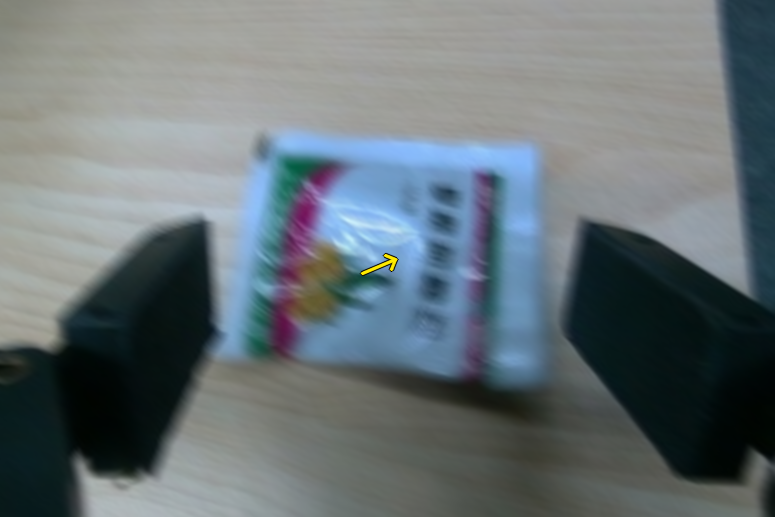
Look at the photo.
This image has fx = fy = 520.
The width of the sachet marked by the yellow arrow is 8.2 cm.
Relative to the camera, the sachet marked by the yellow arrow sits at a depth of 13.2 cm.
